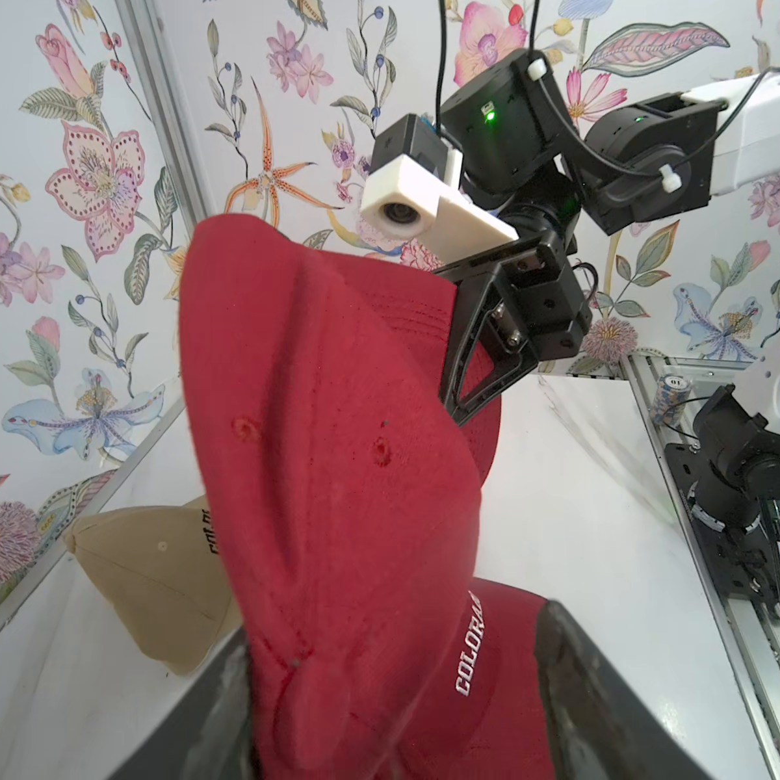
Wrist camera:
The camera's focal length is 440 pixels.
Query: If the gripper moved left, as seen from its wrist camera, would that carry it toward the tan cap seen at (147,550)?
Result: yes
Query: Comparing closeness to the camera, which of these claims is accurate: the tan cap seen at (147,550) is nearer or the red cap seen at (333,453) is nearer?
Result: the red cap is nearer
Query: Rotate the picture 90 degrees clockwise. Does the red cap seen at (333,453) end up above or below the tan cap seen at (147,550)?
Result: below
Query: If the red cap seen at (333,453) is ranked as more distant from the camera than the tan cap seen at (147,550), is that ranking correct or wrong?
Result: wrong
